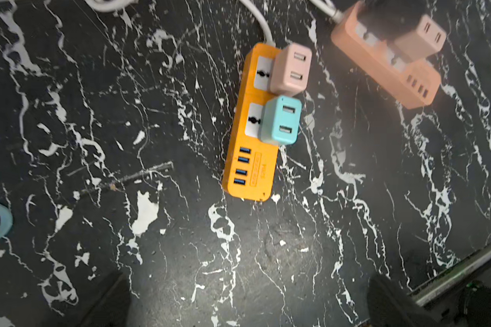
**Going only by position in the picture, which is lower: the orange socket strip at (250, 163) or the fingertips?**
The fingertips

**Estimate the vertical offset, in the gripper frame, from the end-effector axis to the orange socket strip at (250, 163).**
Down 6.0 cm

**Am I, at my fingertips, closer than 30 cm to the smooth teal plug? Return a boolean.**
True

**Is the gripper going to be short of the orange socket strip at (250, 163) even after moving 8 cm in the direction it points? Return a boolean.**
True

